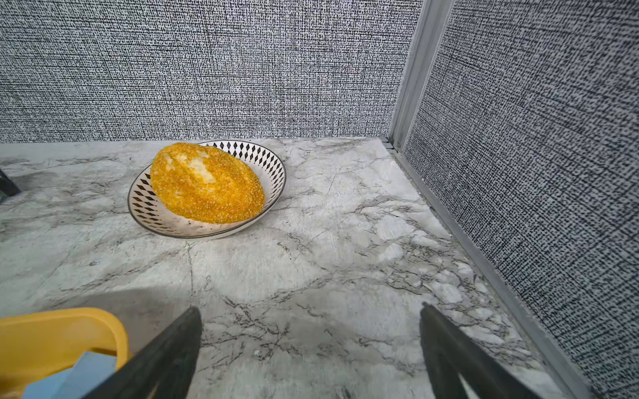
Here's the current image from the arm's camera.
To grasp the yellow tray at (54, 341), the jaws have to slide left.
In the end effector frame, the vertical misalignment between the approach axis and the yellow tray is 7.1 cm down.
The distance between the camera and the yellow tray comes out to 15.8 cm.
